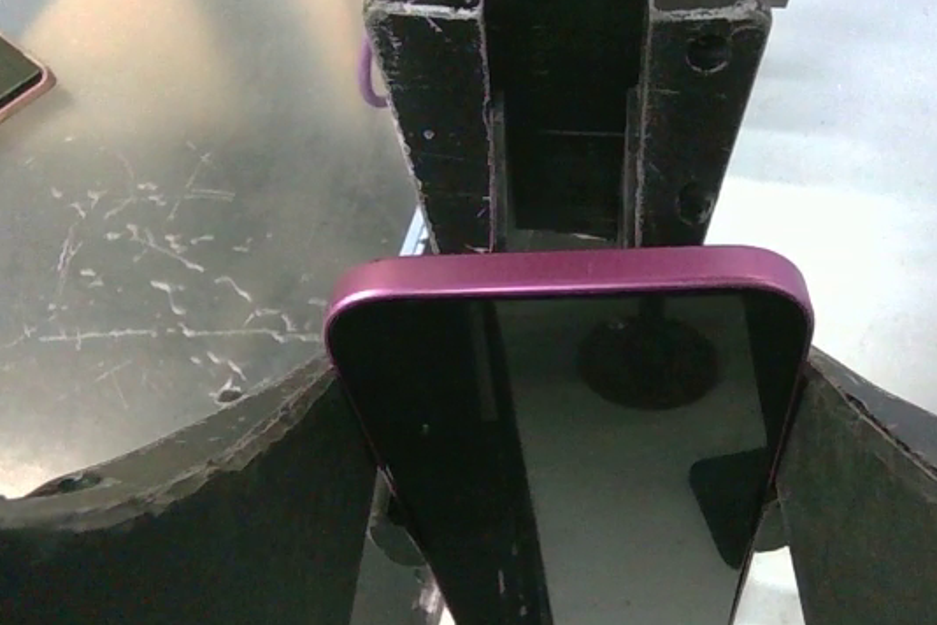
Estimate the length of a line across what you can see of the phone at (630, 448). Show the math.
Actual size: about 6.6 cm
Edge pixels: (376, 456), (783, 444)
Size in pixels = sqrt((783 - 376)^2 + (456 - 444)^2) = 407 px
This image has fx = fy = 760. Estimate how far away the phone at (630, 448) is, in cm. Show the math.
Depth = focal length * actual size / size in pixels = 760 * 6.6 / 407 = 12.3 cm
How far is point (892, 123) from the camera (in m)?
0.475
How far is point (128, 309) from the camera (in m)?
0.396
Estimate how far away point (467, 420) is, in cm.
11.8
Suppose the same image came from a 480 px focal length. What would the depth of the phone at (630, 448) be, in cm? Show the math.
Depth = focal length * actual size / size in pixels = 480 * 6.6 / 407 = 7.8 cm
